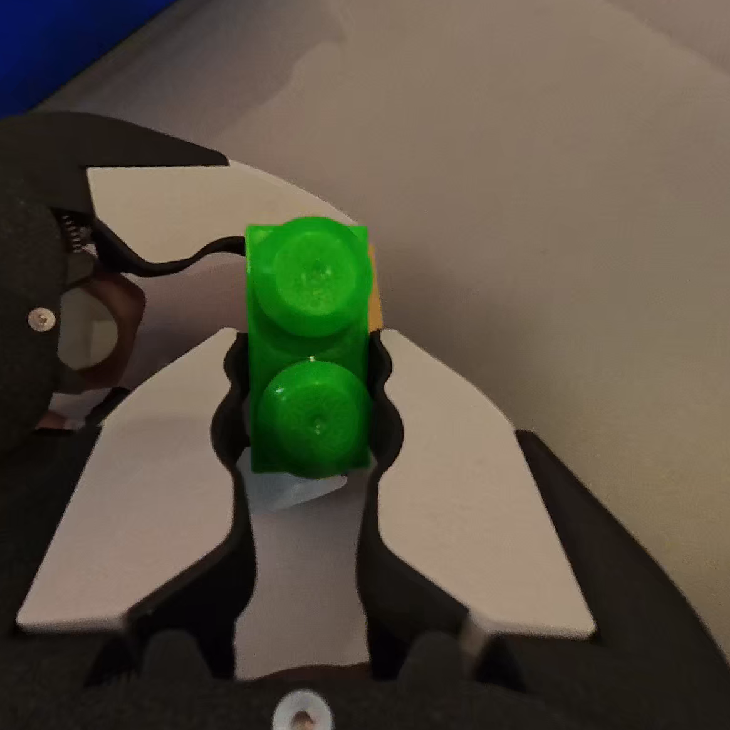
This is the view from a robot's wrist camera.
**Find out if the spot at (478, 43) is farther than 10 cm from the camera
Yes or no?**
Yes.

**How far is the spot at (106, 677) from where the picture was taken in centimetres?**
5.6 cm.

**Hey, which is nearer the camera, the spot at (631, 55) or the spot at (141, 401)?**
The spot at (141, 401).

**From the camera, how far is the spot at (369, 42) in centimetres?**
26.1 cm.

